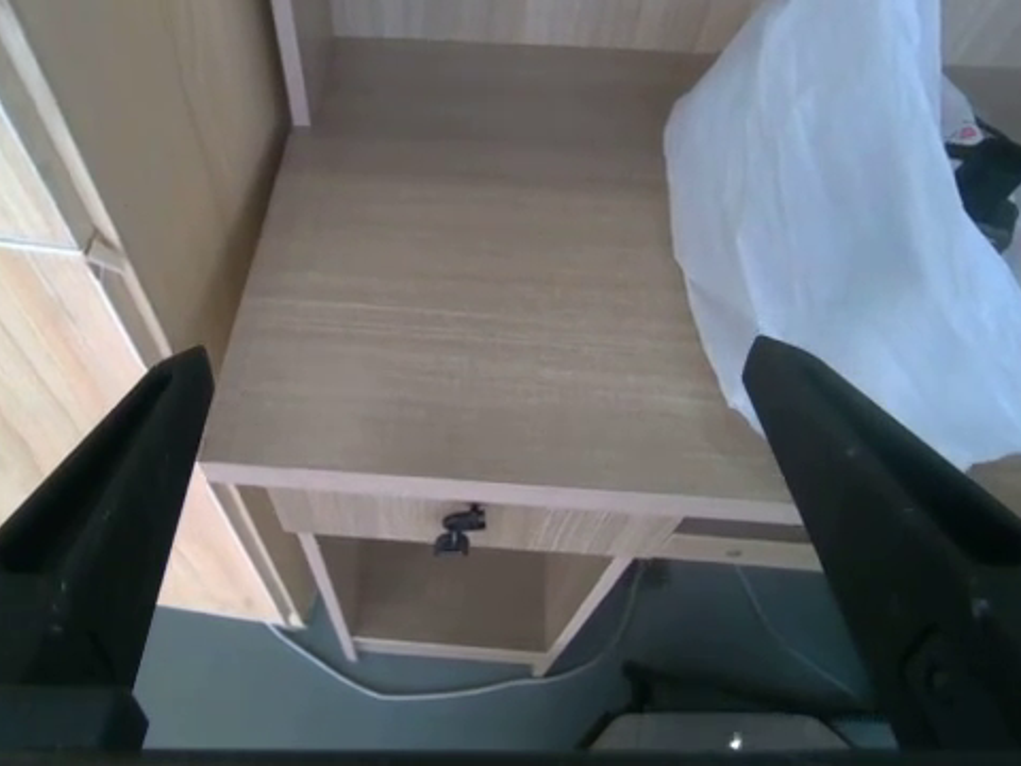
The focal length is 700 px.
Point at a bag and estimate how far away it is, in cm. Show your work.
Position in the image: (837, 235)
Endpoints: (693, 314), (964, 213)
Apparent size = sqrt((964 - 693)^2 + (314 - 213)^2) = 289 px
True size: about 15.6 cm
Distance from the camera = focal length * true size / apparent size = 700 * 15.6 / 289 = 37.8 cm
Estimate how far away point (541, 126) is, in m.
0.59
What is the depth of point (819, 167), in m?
0.38
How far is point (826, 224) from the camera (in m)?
0.37
